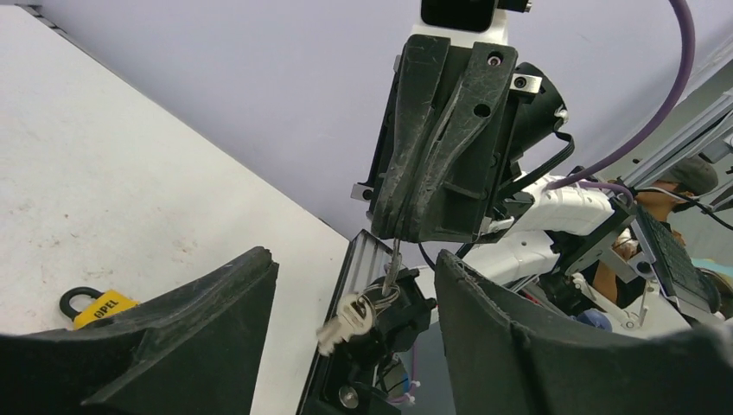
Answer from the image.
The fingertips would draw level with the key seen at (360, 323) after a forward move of 0.106 meters.
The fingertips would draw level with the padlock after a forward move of 0.073 meters.
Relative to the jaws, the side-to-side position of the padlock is 0.238 meters to the left.
